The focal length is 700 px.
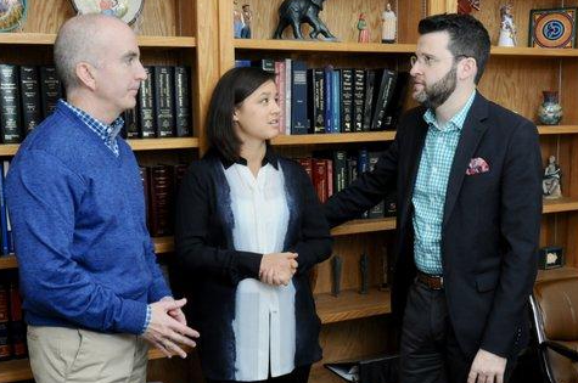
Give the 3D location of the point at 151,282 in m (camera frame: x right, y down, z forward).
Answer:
(-0.39, 0.26, 1.94)

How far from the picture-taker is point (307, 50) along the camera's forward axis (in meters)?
2.59

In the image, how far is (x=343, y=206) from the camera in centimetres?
252

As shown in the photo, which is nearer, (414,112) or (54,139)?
(54,139)

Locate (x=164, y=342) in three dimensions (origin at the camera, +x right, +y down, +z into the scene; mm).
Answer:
(-317, 385, 1767)

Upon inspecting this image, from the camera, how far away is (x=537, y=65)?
3.41 meters

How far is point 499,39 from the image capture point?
3.15m

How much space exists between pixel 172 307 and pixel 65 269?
34cm

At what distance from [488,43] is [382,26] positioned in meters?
0.75

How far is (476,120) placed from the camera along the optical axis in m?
2.09

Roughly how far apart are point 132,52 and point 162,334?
728 millimetres

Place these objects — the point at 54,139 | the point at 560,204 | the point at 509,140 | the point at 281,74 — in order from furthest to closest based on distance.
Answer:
the point at 560,204
the point at 281,74
the point at 509,140
the point at 54,139

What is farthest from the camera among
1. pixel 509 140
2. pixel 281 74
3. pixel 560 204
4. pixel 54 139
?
pixel 560 204

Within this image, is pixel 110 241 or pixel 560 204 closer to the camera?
pixel 110 241

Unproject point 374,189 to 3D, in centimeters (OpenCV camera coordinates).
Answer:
(31, -1, 250)

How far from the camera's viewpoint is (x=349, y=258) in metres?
3.01

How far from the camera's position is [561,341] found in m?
2.74

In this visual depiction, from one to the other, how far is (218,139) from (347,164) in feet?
2.43

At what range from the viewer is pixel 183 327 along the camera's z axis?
5.89 feet

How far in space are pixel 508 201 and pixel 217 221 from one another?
2.83 ft

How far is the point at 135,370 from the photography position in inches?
73.8

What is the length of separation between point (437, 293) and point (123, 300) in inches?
38.1

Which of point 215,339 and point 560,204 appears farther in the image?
point 560,204
